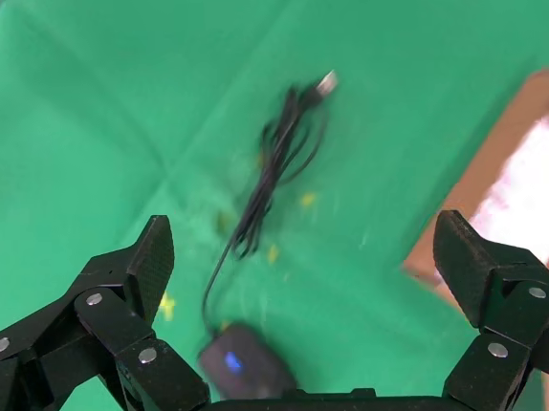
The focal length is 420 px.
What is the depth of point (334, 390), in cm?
42.0
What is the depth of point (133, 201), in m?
0.328
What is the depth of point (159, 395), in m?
0.073
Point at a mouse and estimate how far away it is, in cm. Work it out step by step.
Pixel: (249, 375)
Endpoints: (219, 393), (271, 348)
Size in the image = √((271 − 219)² + (393 − 348)²) = 69 px
Physical size ≈ 6.0 cm
Distance = focal length × physical size / size in the image = 420 × 6.0 / 69 = 36.5 cm
